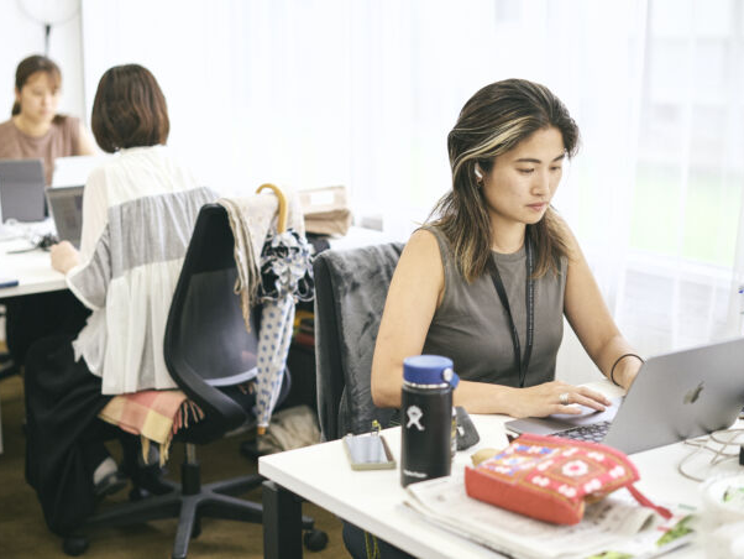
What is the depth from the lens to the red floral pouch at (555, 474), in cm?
115.8
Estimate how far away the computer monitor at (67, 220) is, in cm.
311.5
